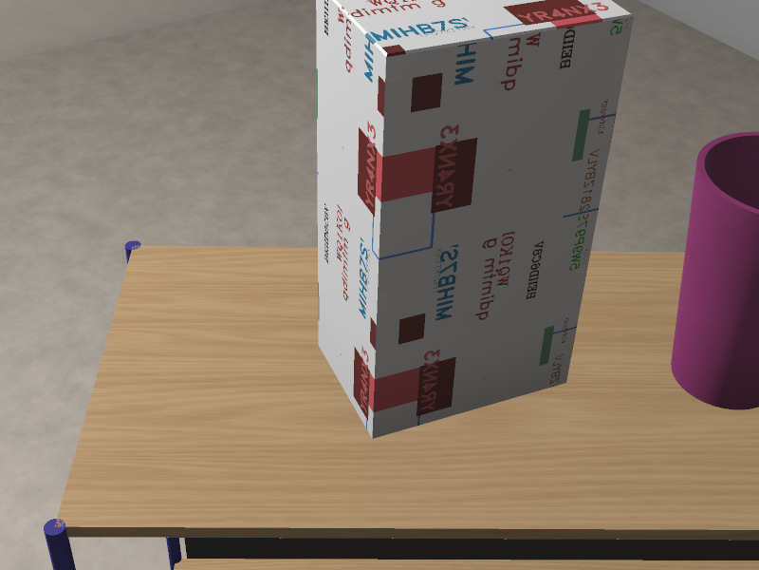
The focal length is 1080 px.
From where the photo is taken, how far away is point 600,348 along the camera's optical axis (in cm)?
51.5

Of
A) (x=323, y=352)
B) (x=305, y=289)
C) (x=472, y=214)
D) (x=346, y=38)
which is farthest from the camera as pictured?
(x=305, y=289)

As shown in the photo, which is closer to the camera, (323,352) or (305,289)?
(323,352)

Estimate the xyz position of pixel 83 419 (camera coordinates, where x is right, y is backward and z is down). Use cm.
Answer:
(-56.1, -203.7, 25.4)

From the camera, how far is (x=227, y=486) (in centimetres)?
43.9

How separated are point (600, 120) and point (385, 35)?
9.5cm

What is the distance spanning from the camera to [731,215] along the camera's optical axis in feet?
1.385

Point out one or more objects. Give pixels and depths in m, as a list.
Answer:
- box [458,195]: 0.401 m

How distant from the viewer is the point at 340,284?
0.456 meters

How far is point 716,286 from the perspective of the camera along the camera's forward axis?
446 mm

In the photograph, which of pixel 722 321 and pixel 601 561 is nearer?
pixel 722 321

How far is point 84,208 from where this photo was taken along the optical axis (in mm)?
2598

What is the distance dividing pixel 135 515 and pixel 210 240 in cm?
211.1

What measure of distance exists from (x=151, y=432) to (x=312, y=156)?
7.855ft

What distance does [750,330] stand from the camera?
1.477 feet

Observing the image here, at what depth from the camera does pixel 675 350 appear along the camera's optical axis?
495 millimetres

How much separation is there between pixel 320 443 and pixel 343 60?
0.165 metres

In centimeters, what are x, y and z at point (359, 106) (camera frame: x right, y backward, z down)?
(-0.7, -38.7, -6.4)
